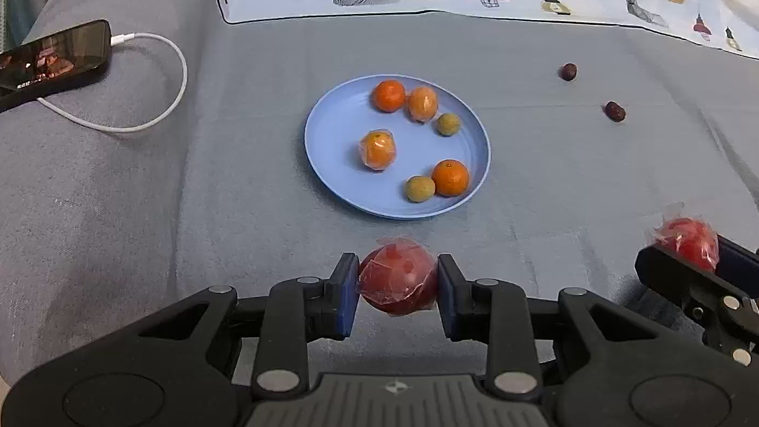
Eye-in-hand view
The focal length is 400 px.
If we keep only the pixel columns to the left of the charging phone's center, is the dark red wrinkled date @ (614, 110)'s center kept? -> no
If a point cloud filter discards everything nearer than a cutoff distance, which of the dark red wrinkled date or the charging phone could survive while the other is cut? -> the dark red wrinkled date
Using a heat-style depth colormap where near is light and far is dark, would the charging phone or the dark red wrinkled date be the darker patch? Answer the charging phone or the dark red wrinkled date. -> the dark red wrinkled date
Placing a thin print of this photo face down on a lightbox and looking down through the paper, which side would the dark red wrinkled date appear on: left or right? -> left
For the charging phone to come late in a sideways sweep across the picture, which side should the sweep start on, left or right? -> right
